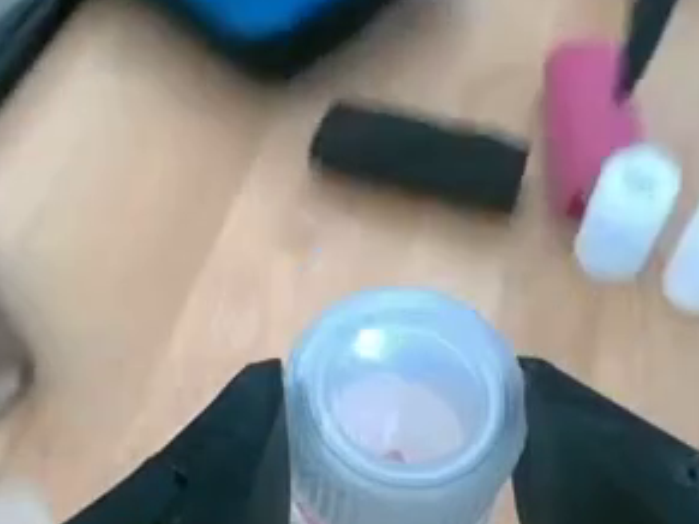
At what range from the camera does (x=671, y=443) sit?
3.12 inches

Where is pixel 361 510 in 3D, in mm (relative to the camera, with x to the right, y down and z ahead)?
(1, 31, 97)

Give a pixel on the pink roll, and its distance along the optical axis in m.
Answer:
(587, 116), 0.385 m

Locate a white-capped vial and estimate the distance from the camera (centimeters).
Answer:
(385,441), 9.6 centimeters

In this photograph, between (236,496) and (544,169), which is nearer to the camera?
(236,496)

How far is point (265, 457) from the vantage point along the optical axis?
0.251ft

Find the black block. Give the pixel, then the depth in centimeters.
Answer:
[421, 155], 37.5 centimeters

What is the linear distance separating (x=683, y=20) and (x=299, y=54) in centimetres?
24.3

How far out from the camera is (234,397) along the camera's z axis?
0.091m

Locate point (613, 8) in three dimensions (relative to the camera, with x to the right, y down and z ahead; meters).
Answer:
(0.164, -0.158, 0.484)

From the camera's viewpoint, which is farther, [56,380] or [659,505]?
[56,380]

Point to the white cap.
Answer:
(303, 508)

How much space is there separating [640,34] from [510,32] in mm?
276

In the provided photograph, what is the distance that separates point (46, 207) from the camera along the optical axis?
40.1 cm

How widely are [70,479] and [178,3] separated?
0.262 metres

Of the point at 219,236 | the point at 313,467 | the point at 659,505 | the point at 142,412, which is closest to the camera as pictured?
the point at 659,505

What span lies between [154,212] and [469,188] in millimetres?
159

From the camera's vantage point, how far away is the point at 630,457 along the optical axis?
0.075m

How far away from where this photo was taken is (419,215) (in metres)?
0.393

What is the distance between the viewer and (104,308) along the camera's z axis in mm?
364

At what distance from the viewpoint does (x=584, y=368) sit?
0.342 meters
